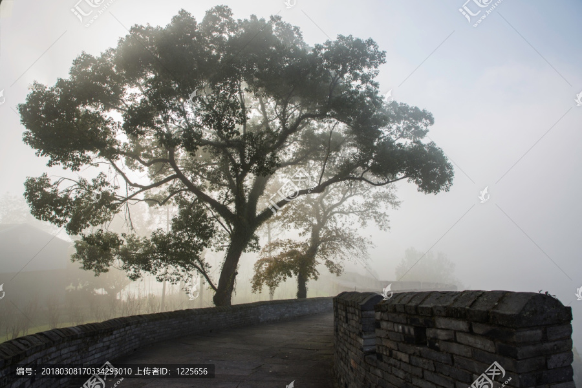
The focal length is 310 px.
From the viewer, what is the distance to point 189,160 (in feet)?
50.6

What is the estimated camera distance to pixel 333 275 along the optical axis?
5503 cm

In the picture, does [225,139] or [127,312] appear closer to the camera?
[225,139]

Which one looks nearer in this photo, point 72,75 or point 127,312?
point 72,75

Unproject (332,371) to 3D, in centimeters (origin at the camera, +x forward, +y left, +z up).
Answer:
(585, -78, -331)

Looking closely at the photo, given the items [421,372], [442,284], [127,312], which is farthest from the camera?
[442,284]

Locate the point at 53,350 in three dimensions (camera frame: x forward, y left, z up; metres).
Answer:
(4.43, 3.35, -2.20)

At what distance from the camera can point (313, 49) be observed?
39.9ft

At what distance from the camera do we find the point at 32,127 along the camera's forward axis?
36.2 feet

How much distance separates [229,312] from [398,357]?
10.3 metres

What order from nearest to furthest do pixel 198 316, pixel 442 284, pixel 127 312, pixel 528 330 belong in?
1. pixel 528 330
2. pixel 198 316
3. pixel 127 312
4. pixel 442 284

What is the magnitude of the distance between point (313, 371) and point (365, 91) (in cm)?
1077

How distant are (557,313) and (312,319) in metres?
15.0

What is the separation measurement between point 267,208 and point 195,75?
6.77 meters

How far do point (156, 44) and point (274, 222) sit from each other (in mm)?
15827

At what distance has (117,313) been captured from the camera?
27359 mm

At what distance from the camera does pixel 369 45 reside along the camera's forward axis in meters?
12.1

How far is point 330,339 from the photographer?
9266 mm

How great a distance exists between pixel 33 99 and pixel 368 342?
13196mm

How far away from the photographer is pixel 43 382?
4125mm

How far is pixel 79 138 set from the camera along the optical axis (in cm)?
1119

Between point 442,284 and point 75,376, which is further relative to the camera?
point 442,284

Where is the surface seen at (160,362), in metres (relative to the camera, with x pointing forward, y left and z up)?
(6.50, 2.71, -3.49)
